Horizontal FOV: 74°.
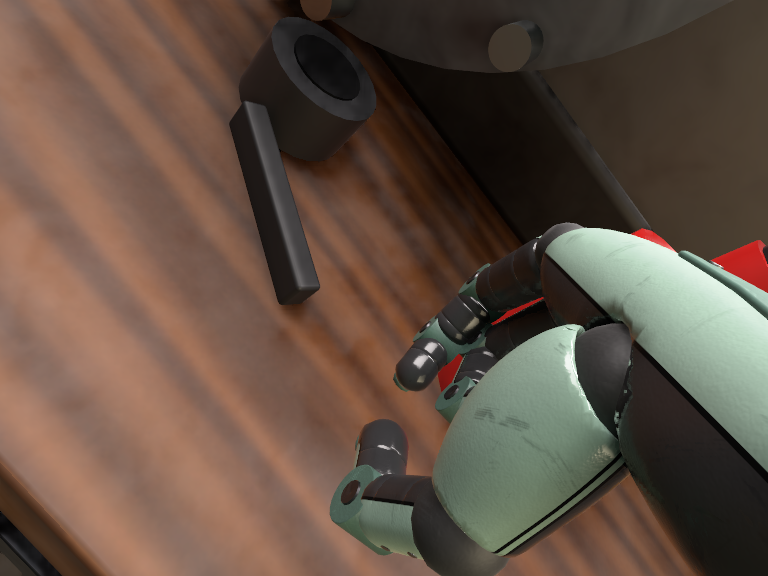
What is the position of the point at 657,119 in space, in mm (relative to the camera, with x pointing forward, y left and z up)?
(443, -240, 148)

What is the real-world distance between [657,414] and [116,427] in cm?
23.3

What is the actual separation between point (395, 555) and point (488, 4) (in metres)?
0.379

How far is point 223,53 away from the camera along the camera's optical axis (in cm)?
38.1

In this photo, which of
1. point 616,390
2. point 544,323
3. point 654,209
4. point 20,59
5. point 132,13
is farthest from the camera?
point 654,209

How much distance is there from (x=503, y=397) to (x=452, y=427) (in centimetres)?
1.3

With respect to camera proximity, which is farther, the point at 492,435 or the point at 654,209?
the point at 654,209

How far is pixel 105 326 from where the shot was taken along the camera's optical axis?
0.801 feet

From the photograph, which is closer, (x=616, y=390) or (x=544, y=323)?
(x=616, y=390)

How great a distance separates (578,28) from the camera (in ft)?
1.157

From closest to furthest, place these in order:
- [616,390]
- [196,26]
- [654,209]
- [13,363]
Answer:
[616,390]
[13,363]
[196,26]
[654,209]

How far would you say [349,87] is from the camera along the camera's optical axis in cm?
36.9

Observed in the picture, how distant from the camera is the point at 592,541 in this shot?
41.7 cm

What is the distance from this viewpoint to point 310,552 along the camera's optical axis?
26.2cm

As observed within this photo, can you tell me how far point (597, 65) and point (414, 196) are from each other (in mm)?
196

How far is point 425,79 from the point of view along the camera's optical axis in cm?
51.3

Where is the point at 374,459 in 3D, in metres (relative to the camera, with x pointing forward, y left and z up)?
(0.119, 0.002, -0.040)

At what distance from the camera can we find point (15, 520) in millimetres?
227

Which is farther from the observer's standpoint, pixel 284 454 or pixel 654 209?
pixel 654 209

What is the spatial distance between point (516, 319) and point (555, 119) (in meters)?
0.393

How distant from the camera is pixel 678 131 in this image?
1.442 feet

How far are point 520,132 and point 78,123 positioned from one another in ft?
1.231

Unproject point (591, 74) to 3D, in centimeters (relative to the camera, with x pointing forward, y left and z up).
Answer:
(45.0, -18.5, 19.0)
